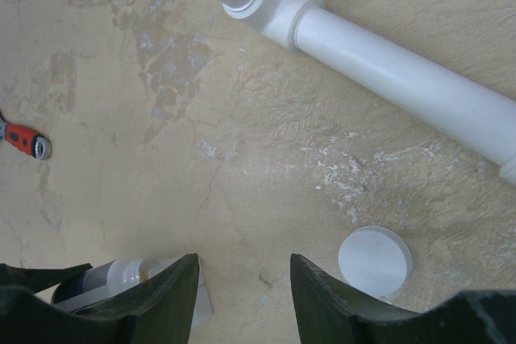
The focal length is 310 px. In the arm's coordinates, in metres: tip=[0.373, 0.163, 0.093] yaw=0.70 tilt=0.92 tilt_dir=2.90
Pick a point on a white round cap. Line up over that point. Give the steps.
White round cap: pixel (375, 260)
Where the gripper would land: (314, 225)
Error right in the picture: about 0.042 m
Error up in the picture: about -0.015 m
Picture right, in the arm's axes = (cos(yaw), sin(yaw)) = (cos(0.70), sin(0.70)) = (0.765, 0.644)
Picture up, in the arm's axes = (-sin(yaw), cos(yaw)) = (-0.644, 0.765)
Move = error right * picture right + error up * picture up = 0.042 * (0.765, 0.644) + (-0.015) * (-0.644, 0.765) = (0.042, 0.016) m
Target = tip + move = (0.373, 0.163) + (0.042, 0.016) = (0.415, 0.179) m
Length of the move = sqrt(0.042^2 + 0.016^2) = 0.045 m
Lined up already (within 0.02 m)? 0.045 >= 0.02, so no
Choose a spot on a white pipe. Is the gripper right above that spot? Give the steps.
White pipe: pixel (425, 86)
Where the gripper would land: (314, 225)
Error right in the picture: about 0.069 m
Error up in the picture: about 0.078 m
Picture right, in the arm's axes = (cos(yaw), sin(yaw)) = (cos(0.70), sin(0.70)) = (0.765, 0.644)
Picture up, in the arm's axes = (-sin(yaw), cos(yaw)) = (-0.644, 0.765)
Move = error right * picture right + error up * picture up = 0.069 * (0.765, 0.644) + 0.078 * (-0.644, 0.765) = (0.003, 0.104) m
Target = tip + move = (0.373, 0.163) + (0.003, 0.104) = (0.376, 0.267) m
Length of the move = sqrt(0.003^2 + 0.104^2) = 0.104 m
Lined up (within 0.02 m)? 0.104 >= 0.02, so no
